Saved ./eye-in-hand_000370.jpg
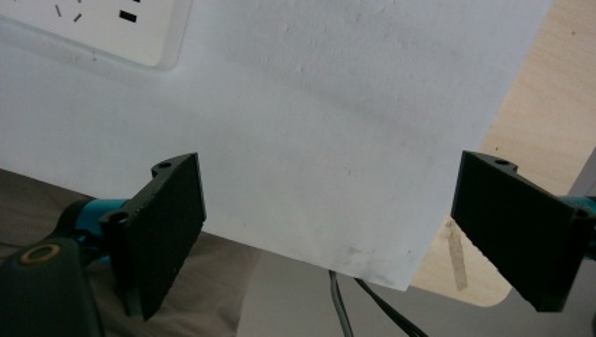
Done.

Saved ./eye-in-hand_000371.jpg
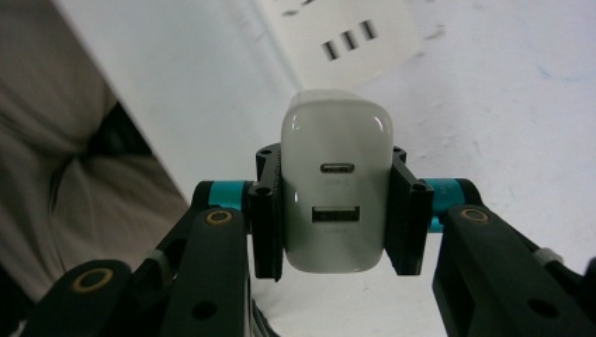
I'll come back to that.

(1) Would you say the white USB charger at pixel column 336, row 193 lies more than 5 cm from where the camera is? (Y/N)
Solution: Y
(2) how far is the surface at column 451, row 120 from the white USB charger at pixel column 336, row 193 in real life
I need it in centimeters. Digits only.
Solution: 19.2
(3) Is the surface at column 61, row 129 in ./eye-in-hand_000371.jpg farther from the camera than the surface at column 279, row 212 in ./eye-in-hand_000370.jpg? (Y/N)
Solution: Y
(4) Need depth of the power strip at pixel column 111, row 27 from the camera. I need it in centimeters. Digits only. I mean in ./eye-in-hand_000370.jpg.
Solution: 21.8
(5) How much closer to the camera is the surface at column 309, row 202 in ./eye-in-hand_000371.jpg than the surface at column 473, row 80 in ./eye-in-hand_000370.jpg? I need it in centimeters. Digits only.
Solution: 16.0
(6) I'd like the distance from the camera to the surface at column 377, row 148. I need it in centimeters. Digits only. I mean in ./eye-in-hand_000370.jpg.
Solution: 26.8
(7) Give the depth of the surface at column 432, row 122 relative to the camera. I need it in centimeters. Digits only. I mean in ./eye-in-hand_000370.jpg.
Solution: 26.3
